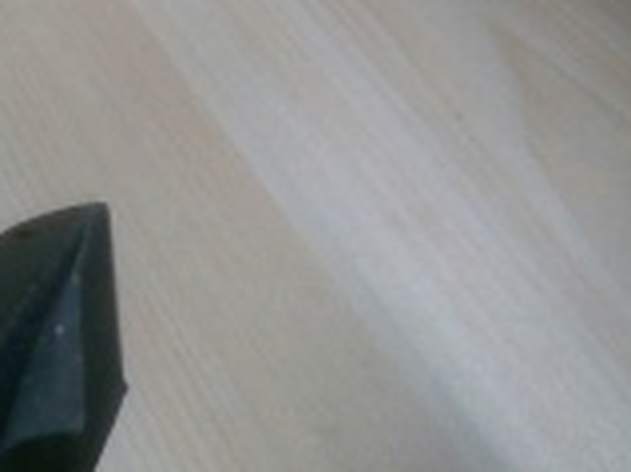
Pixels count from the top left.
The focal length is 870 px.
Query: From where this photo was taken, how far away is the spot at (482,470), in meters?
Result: 0.153
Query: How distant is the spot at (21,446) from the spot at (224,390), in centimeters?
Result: 9.4
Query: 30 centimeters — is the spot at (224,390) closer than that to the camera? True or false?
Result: True
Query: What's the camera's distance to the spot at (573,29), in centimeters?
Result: 20.4
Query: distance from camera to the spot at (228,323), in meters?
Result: 0.174
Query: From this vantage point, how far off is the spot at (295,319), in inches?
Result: 6.8
